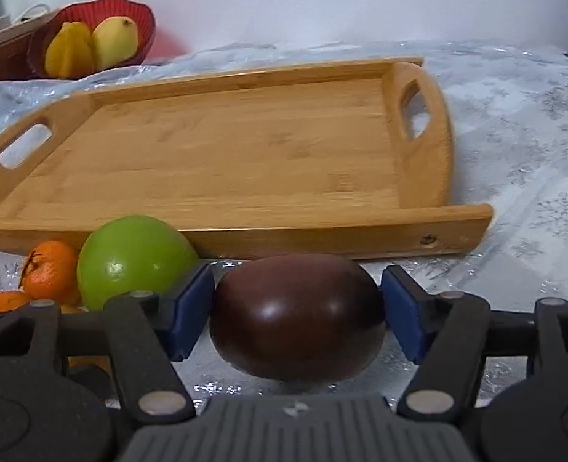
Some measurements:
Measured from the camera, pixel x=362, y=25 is 69 cm away.
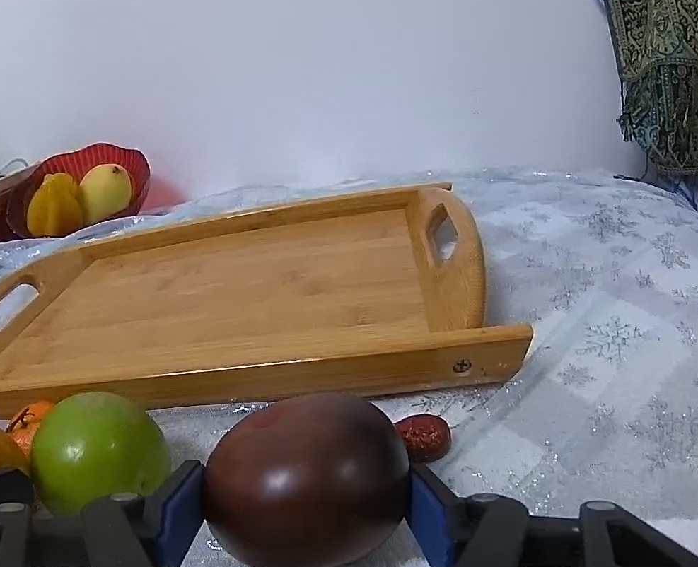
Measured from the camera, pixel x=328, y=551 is 11 cm away.
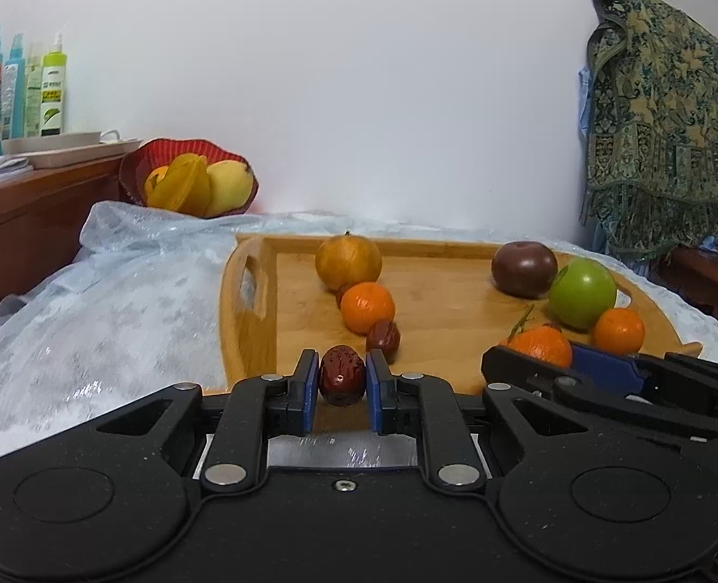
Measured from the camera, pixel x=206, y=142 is 63 cm away.
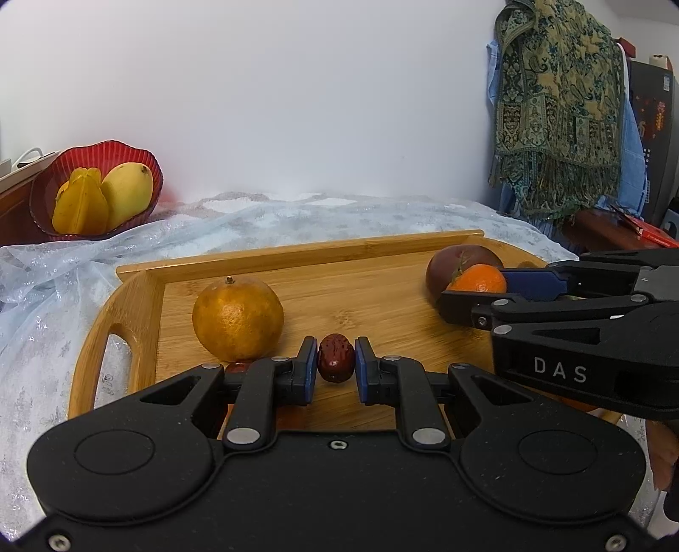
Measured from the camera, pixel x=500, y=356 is 10 cm away.
